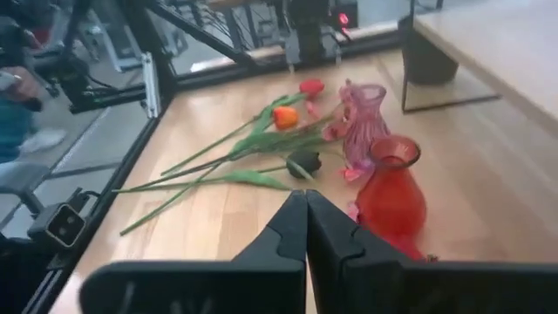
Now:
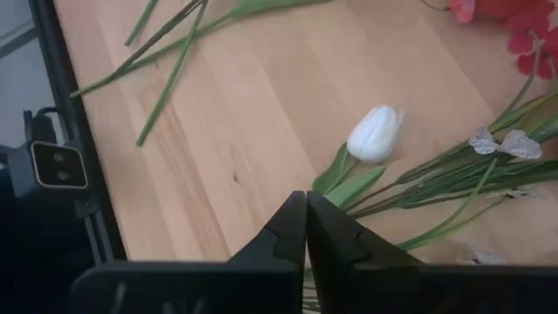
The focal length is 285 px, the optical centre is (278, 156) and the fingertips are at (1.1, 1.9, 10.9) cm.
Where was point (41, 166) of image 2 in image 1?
[56, 219]
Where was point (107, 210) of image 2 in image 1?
[66, 273]
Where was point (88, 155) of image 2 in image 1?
[89, 230]
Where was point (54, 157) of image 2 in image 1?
[68, 218]
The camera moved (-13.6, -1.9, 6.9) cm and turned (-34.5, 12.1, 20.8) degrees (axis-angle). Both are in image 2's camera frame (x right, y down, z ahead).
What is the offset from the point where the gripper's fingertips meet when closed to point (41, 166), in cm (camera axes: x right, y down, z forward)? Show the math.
In image 1: (56, 219)
Lens distortion: small
With the camera's turn undone = (56, 219) rotated by (34.5, -12.1, -20.8) degrees = (-35, 143)
Disparity in x = -35 - 41 = -76 px
Pixels from centre = -35 - 278 = -313 px
Depth = (focal length * move right - pixels from centre * move ahead) / disparity = (285 * (-13.6) - (-313) * 6.9) / (-76) = (-3876 - (-2159.7)) / (-76) = -1716.3 / (-76) = 22.6 cm
Right of the camera ≈ -19.0 cm
Down from the camera ≈ 0.8 cm
From the fingertips = (right, down, depth) - fingertips = (-19.0, 0.8, 22.6) - (1.1, 1.9, 10.9) = (-20.1, -1.1, 11.7) cm
Between the fingers? no
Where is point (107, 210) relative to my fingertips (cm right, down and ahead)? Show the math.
In image 1: (66, 273)
Lens distortion: small
With the camera's turn undone = (66, 273) rotated by (34.5, -12.1, -20.8) degrees = (26, 183)
Disparity in x = 26 - 107 = -81 px
Pixels from centre = 26 - 278 = -252 px
Depth = (focal length * move right - pixels from centre * move ahead) / disparity = (285 * (-13.6) - (-252) * 6.9) / (-81) = (-3876 - (-1738.8)) / (-81) = -2137.2 / (-81) = 26.4 cm
Right of the camera ≈ -16.0 cm
Down from the camera ≈ 5.1 cm
From the fingertips = (right, down, depth) - fingertips = (-16.0, 5.1, 26.4) - (1.1, 1.9, 10.9) = (-17.1, 3.2, 15.5) cm
Between the fingers? no
